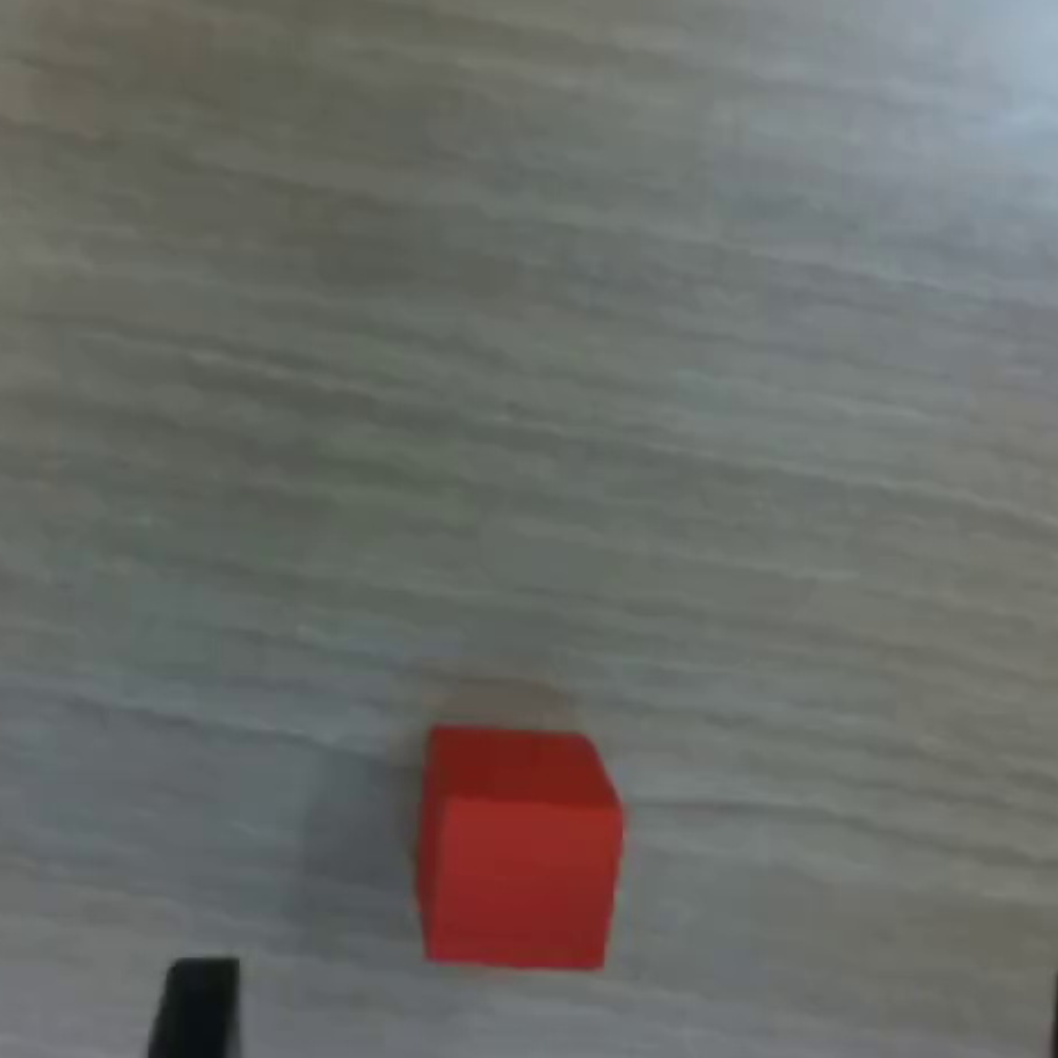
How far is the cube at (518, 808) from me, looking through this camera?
About 18.9 cm.
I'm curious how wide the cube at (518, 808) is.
About 2.8 cm.
